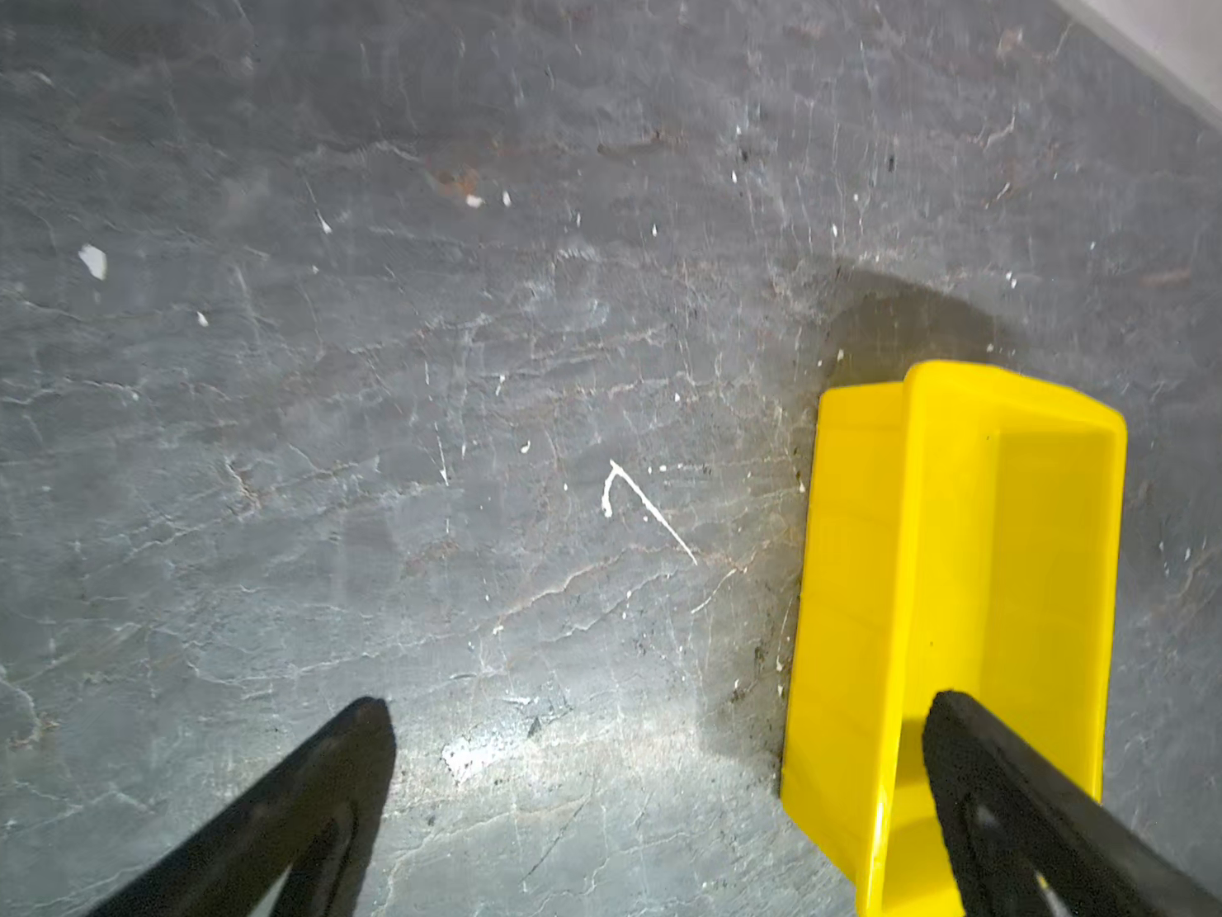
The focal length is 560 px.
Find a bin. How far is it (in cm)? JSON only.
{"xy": [968, 472], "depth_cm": 37.0}
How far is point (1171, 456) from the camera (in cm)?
48.5
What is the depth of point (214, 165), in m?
0.202
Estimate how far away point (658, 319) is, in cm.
27.7
